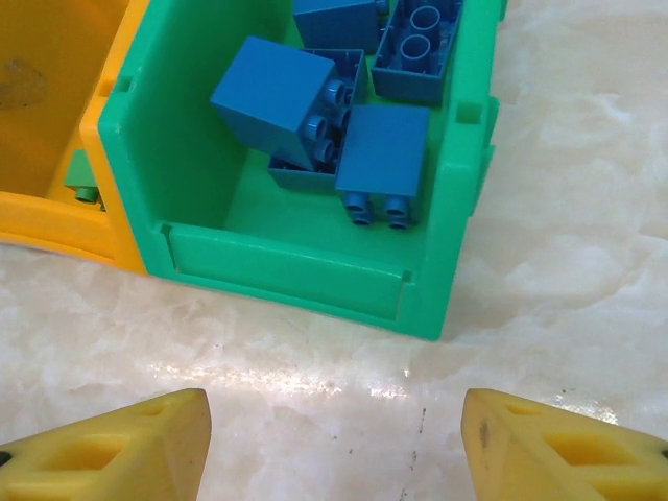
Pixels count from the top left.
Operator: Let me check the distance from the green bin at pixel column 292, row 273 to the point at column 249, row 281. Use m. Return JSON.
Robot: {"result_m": 0.019}
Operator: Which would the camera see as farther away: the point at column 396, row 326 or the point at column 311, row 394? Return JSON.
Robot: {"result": "point at column 311, row 394"}
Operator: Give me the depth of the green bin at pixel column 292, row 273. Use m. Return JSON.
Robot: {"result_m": 0.148}
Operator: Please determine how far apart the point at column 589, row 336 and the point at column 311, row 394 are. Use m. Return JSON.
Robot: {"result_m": 0.112}
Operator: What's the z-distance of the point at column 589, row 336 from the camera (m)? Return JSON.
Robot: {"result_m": 0.156}
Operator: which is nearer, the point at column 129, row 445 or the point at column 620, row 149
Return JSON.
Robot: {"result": "point at column 129, row 445"}
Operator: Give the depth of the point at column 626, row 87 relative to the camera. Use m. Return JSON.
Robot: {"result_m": 0.179}
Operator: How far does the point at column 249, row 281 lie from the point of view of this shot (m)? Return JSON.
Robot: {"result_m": 0.155}
